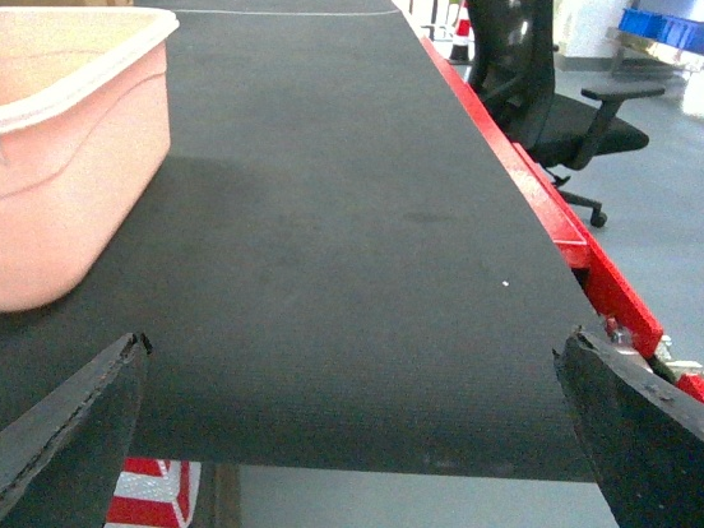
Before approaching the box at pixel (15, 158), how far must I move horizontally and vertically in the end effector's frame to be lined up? Left by 0.164 m; down by 0.031 m.
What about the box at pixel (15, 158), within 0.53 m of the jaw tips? Yes.
